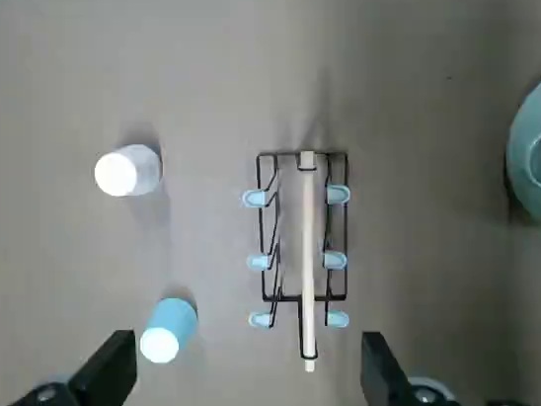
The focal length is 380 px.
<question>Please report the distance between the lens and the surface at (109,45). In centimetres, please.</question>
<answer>approximately 55.6 cm</answer>
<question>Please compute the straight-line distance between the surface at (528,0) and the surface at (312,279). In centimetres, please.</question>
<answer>approximately 48.8 cm</answer>
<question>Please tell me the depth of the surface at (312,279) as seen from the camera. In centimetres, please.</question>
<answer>approximately 40.9 cm</answer>
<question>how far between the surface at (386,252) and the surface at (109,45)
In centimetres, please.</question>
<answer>approximately 51.2 cm</answer>
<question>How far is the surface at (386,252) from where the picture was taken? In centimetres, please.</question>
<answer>approximately 58.8 cm</answer>
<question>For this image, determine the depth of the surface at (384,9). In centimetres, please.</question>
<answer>approximately 53.6 cm</answer>
